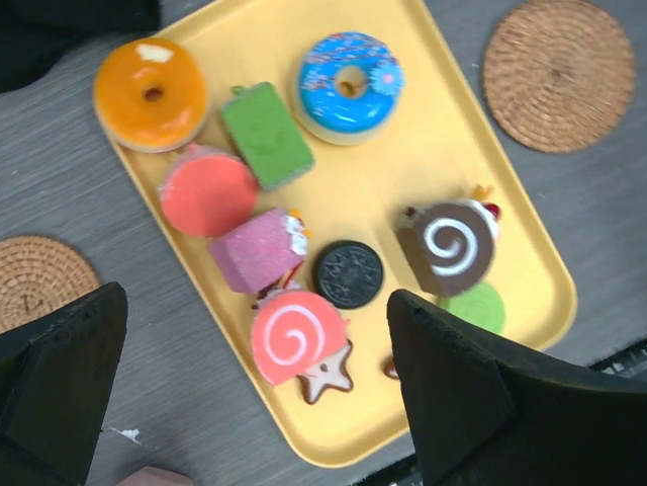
<question>From the point of view of a person staring straight into this camera, is the orange donut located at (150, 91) toward their left or right? Answer in JSON.</question>
<answer>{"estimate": "right"}</answer>
<question>Which way should the brown swirl roll slide to get closer to the centre of the photo, right or left? Answer in JSON.</question>
<answer>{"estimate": "left"}</answer>
<question>Scanning the image from right to left, is the orange donut passed before the brown swirl roll? Answer in JSON.</question>
<answer>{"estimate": "no"}</answer>
